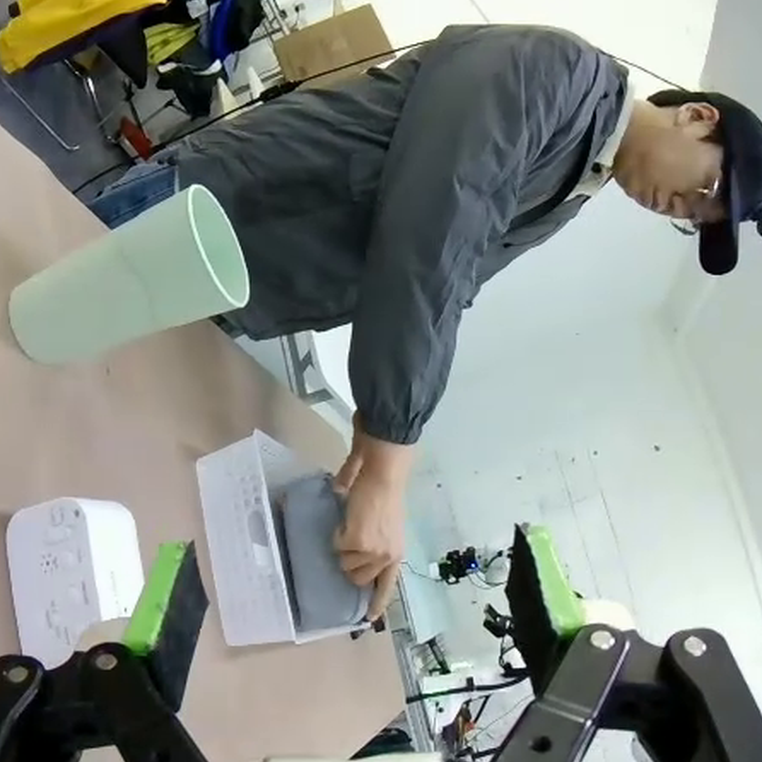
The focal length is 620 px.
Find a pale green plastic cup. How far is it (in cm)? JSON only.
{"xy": [169, 269], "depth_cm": 37.3}
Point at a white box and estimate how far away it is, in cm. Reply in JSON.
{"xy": [243, 475], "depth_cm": 59.7}
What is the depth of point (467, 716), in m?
2.153
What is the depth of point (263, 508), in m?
0.574
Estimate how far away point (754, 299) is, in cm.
248.8
